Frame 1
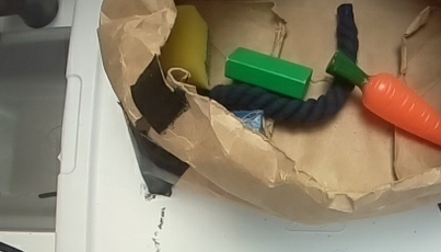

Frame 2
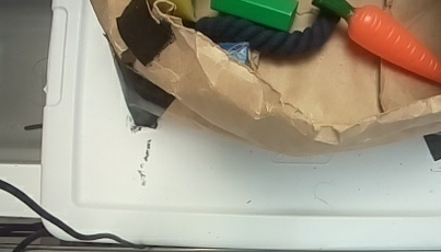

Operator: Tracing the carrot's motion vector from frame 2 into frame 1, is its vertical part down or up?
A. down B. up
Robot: A. down
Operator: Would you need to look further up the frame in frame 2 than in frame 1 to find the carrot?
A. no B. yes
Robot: B. yes
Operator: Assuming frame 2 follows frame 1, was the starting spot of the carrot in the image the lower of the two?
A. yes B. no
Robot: A. yes
